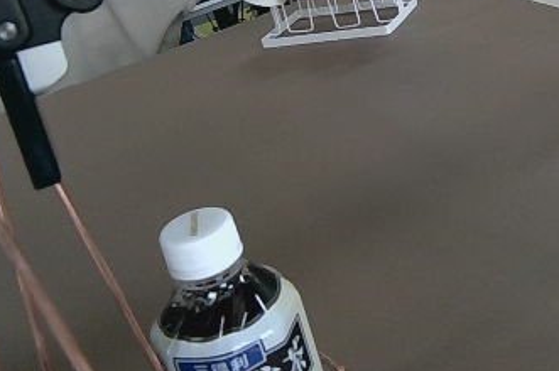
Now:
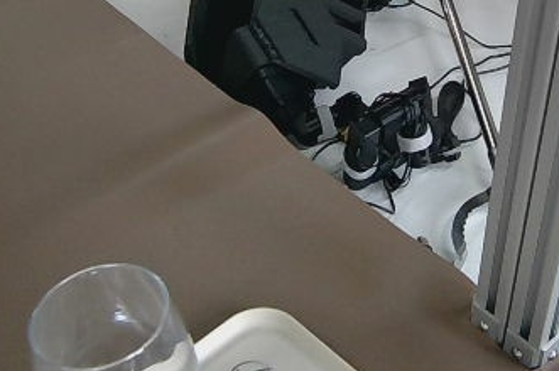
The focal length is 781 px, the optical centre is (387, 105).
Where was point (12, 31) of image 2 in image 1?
[477, 35]
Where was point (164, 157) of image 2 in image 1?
out of view
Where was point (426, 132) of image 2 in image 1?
out of view
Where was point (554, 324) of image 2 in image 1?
out of view
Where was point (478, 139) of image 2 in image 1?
out of view
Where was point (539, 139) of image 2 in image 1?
out of view
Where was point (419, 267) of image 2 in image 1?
out of view
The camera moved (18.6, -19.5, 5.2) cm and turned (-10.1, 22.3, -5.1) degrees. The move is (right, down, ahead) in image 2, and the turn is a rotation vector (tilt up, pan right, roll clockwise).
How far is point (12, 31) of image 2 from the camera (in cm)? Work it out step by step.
Match in image 1: (477, 35)
Lens distortion: small
With the camera's turn undone = (477, 35) rotated by (10.1, -22.3, 5.1) degrees = (178, -119)
Parallax in x = 178 − 12 = 166 px
Pixels from centre = 178 − 387 = -209 px
Depth = (focal length × move right − pixels from centre × move ahead) ÷ parallax = (781 × 18.6 − (-209) × 5.2) ÷ 166 = (14526.6 − (-1086.8)) ÷ 166 = 15613.4 ÷ 166 = 94.1 cm
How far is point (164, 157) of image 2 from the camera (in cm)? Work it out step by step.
Match in image 1: out of view, so can't triangulate
Depth ≈ 75.8 cm
